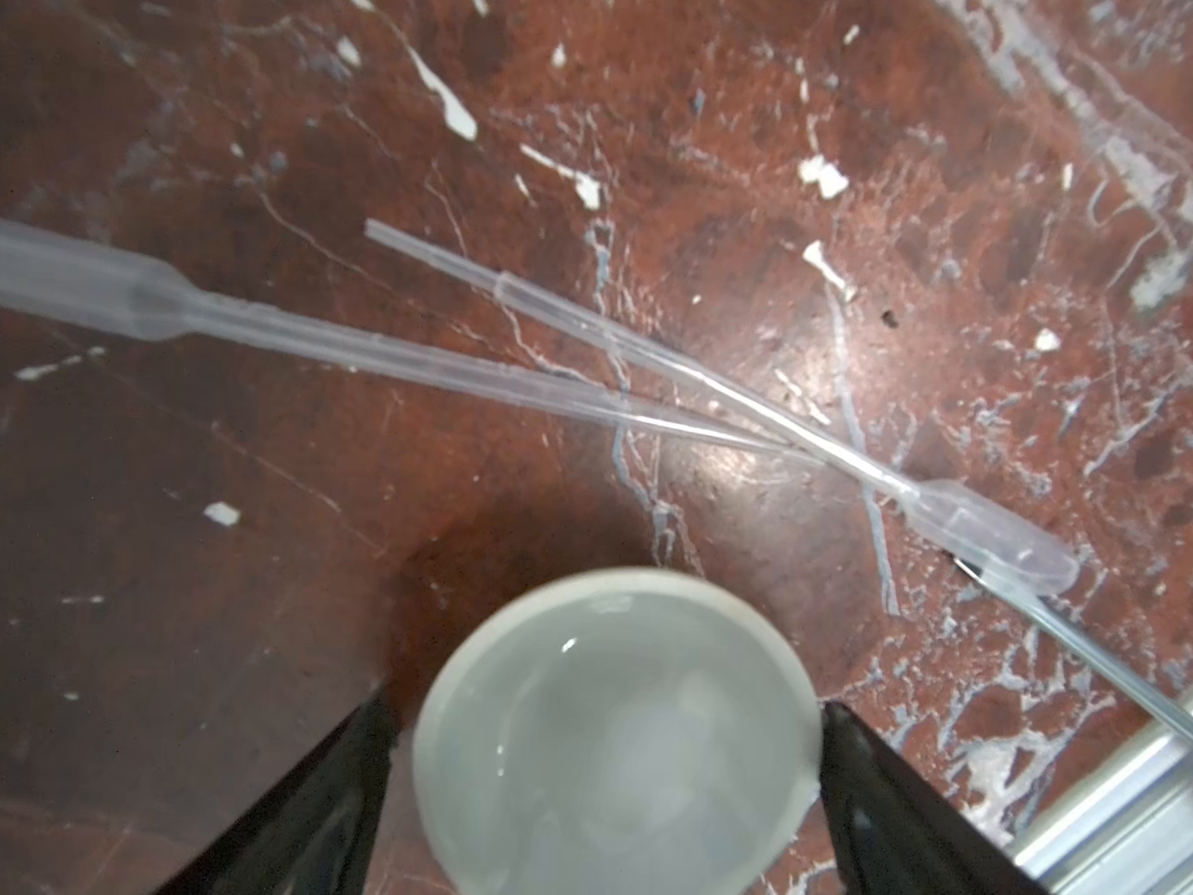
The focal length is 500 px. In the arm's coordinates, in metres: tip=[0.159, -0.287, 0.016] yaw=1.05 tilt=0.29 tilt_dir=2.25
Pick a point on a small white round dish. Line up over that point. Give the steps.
Small white round dish: pixel (617, 748)
Where the gripper would land: (597, 736)
Error right in the image ≈ 0.004 m
Error up in the image ≈ -0.001 m
Image right, in the arm's axes = (cos(yaw), sin(yaw)) = (cos(1.05), sin(1.05)) = (0.498, 0.867)
Image up, in the arm's axes = (-sin(yaw), cos(yaw)) = (-0.867, 0.498)
Move = error right · image right + error up · image up = 0.004 · (0.498, 0.867) + (-0.001) · (-0.867, 0.498) = (0.003, 0.003) m
Goal = tip + move = (0.159, -0.287) + (0.003, 0.003) = (0.162, -0.284) m
Distance to move = √(0.003² + 0.003²) = 0.004 m
Already lined up (within 0.02 m)? 0.004 < 0.02, so yes
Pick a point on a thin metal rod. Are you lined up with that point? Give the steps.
Thin metal rod: pixel (1109, 666)
Where the gripper would land: (597, 736)
Error right in the image ≈ 0.112 m
Error up in the image ≈ 0.003 m
Image right, in the arm's axes = (cos(yaw), sin(yaw)) = (cos(1.05), sin(1.05)) = (0.498, 0.867)
Image up, in the arm's axes = (-sin(yaw), cos(yaw)) = (-0.867, 0.498)
Move = error right · image right + error up · image up = 0.112 · (0.498, 0.867) + 0.003 · (-0.867, 0.498) = (0.053, 0.099) m
Goal = tip + move = (0.159, -0.287) + (0.053, 0.099) = (0.212, -0.188) m
Distance to move = √(0.053² + 0.099²) = 0.112 m
Lined up (within 0.02 m)? 0.112 ≥ 0.02, so no
